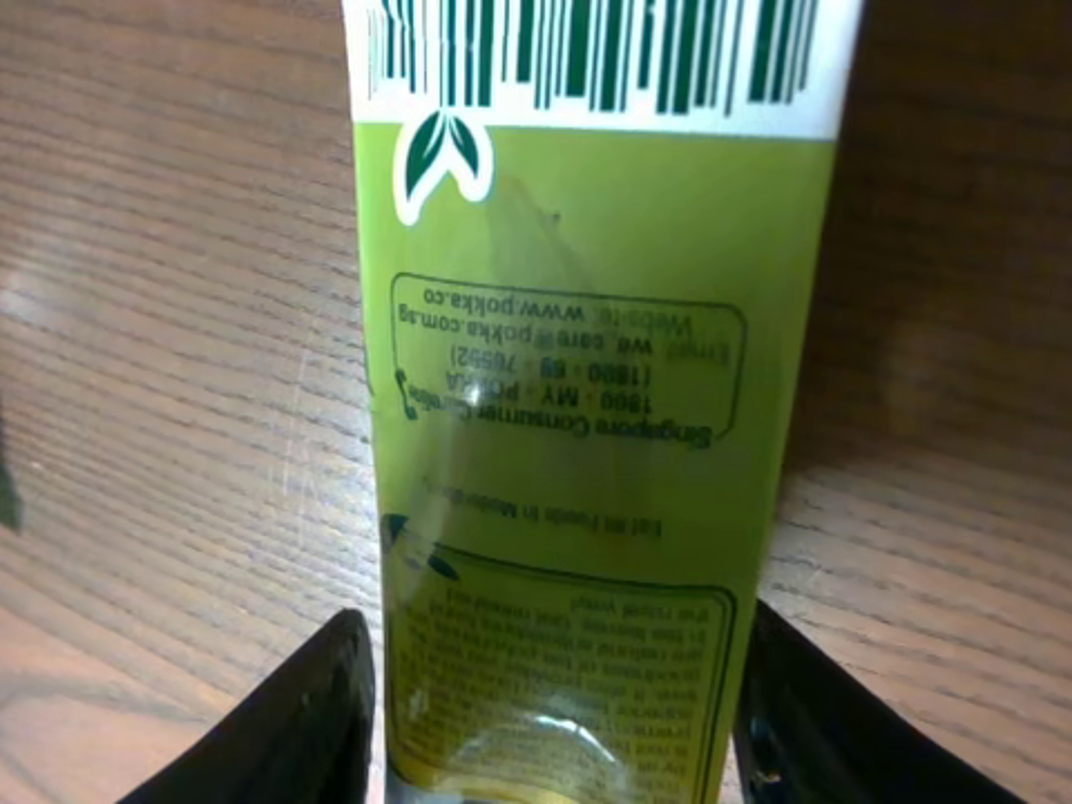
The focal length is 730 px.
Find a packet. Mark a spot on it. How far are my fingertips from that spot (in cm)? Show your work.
Where the fingertips would meet: at (528, 665), depth ≈ 9.5 cm
Packet: at (592, 137), depth ≈ 5.4 cm
Ahead = object depth − fingertip depth = 5.4 − 9.5 = -4.1 cm
Right of the fingertips ≈ 0.5 cm
Down from the fingertips ≈ -5.4 cm
Distance = √(ahead² + right² + down²) = √((-4.1)² + 0.5² + (-5.4)²) = 6.8 cm
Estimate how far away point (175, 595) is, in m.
0.166
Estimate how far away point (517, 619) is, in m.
0.069
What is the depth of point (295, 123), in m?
0.117
